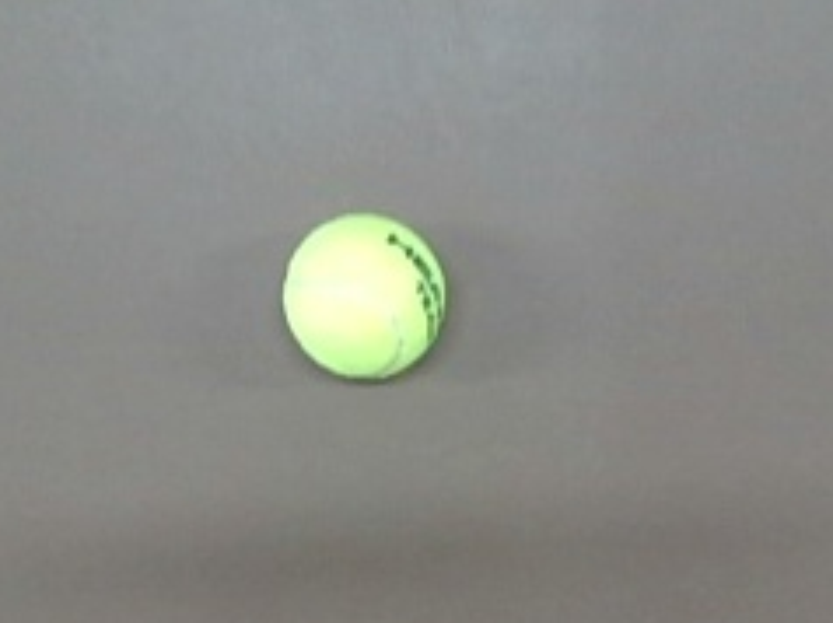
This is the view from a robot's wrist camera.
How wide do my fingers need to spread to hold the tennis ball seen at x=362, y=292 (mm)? My estimate is 65 millimetres.
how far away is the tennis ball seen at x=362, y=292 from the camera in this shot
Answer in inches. 21.0 inches from the camera.
